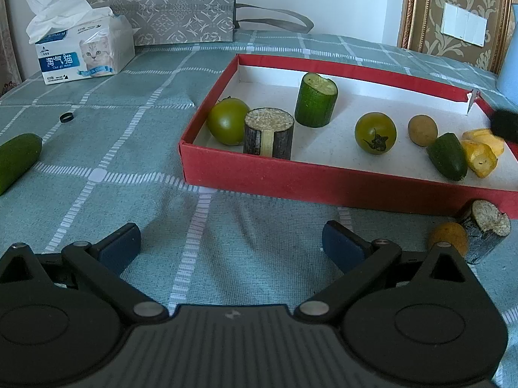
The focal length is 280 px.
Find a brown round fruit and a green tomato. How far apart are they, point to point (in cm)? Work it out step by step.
Brown round fruit: at (422, 129), depth ≈ 21.6 cm
Green tomato: at (225, 122), depth ≈ 20.5 cm
Offset in the image plane ≈ 17.9 cm
Depth offset = 21.6 - 20.5 = 1.1 cm
Straight-line distance = √(offset in the image plane² + depth offset²) = √(17.9² + 1.1²) = 17.9 cm
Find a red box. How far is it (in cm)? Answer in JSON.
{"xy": [214, 168], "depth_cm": 17.4}
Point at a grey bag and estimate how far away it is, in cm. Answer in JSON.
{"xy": [177, 8], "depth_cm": 42.7}
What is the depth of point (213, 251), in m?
0.149
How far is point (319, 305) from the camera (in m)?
0.062
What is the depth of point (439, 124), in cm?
25.5
